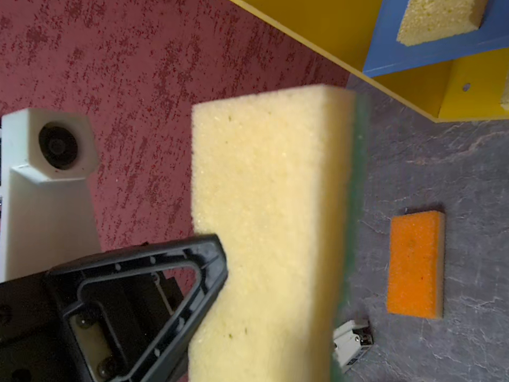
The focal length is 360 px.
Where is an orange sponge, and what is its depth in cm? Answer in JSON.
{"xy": [416, 231], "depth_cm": 44.2}
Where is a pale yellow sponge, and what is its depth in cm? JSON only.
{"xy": [273, 145], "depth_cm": 10.5}
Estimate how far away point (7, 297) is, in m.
0.139
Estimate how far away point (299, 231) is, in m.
0.101
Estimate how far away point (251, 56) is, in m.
0.650
